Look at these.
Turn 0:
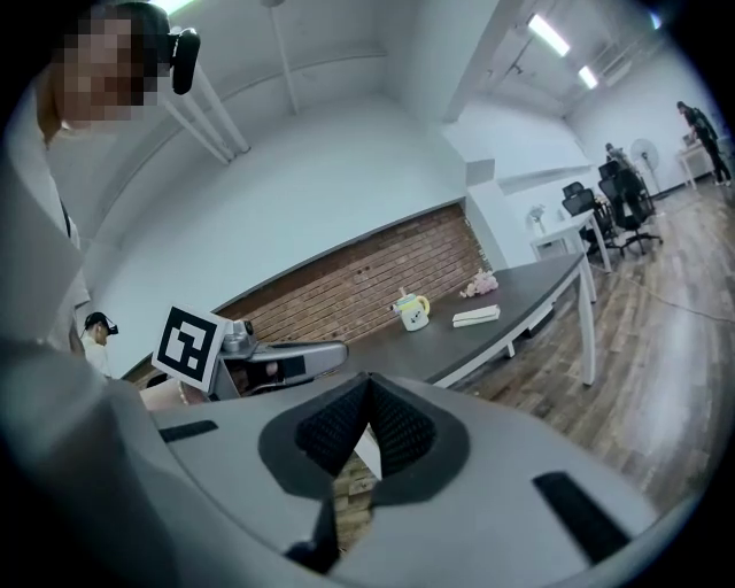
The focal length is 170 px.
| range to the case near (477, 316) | 0.53m |
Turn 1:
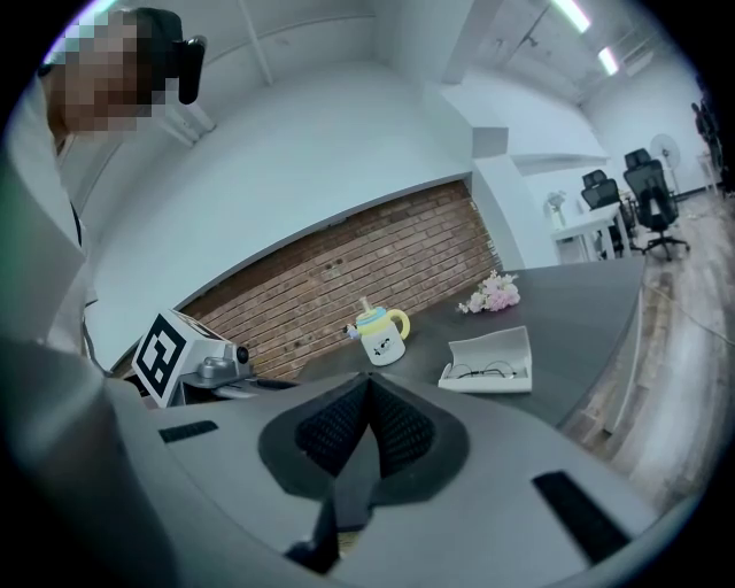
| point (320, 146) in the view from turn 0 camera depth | 1.27m |
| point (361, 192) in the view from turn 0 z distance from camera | 1.26m |
